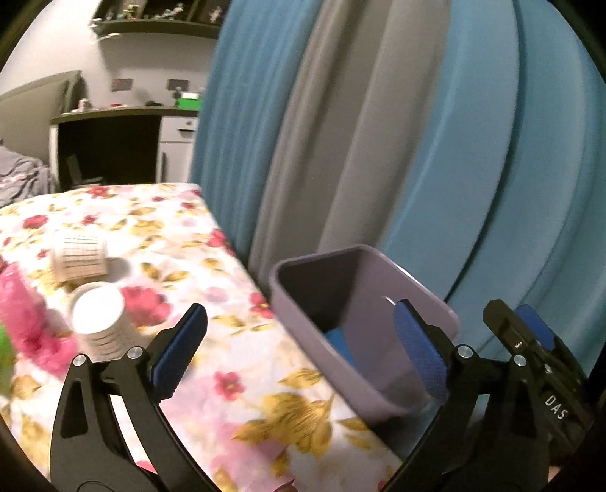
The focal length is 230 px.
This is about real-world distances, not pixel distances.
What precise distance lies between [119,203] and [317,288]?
16.54 inches

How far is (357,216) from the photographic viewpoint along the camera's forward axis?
0.40 metres

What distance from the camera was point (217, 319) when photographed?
22.9 cm

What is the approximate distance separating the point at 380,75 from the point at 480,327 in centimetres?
41.0

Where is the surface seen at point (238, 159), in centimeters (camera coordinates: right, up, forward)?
(-19.1, 25.2, 65.4)

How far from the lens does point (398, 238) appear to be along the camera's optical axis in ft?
1.23

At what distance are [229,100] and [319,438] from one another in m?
0.94

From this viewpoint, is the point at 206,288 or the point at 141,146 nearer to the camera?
the point at 206,288

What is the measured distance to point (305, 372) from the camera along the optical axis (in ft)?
0.66

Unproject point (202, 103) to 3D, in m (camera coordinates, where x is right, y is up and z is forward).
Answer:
(-0.510, 0.720, 0.967)

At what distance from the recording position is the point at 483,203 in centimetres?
24.5

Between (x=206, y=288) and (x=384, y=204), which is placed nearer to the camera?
(x=206, y=288)

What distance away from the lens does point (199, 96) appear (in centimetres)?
120.5

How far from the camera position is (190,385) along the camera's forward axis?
15.5cm

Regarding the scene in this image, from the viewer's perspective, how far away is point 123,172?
108.2 cm

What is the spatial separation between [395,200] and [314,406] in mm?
338

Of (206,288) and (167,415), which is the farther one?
(206,288)

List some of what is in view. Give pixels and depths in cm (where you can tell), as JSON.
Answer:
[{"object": "floral table", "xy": [159, 235], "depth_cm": 31.7}, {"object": "desk", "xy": [125, 114], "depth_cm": 80.6}, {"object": "purple bin", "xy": [379, 386]}]
